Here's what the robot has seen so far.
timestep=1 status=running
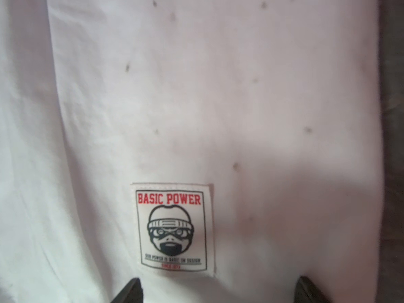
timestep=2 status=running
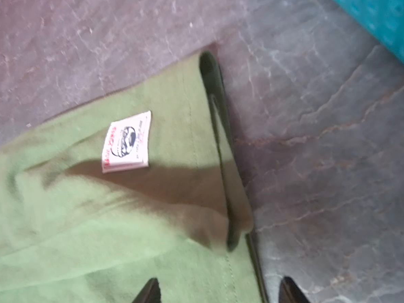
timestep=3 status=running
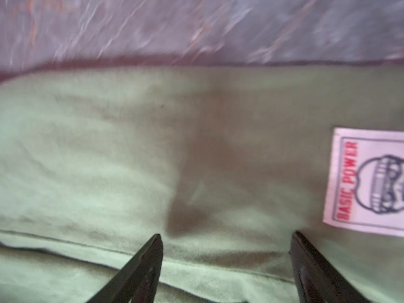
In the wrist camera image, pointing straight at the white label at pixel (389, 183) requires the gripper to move up.
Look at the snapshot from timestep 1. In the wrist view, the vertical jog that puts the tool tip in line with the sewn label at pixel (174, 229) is 1.7 cm up.
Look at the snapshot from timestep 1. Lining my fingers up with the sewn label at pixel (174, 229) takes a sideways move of 1.7 cm left.
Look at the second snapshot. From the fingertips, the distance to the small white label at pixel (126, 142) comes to 11.4 cm.
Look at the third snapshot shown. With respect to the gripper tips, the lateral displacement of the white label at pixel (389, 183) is 8.0 cm right.
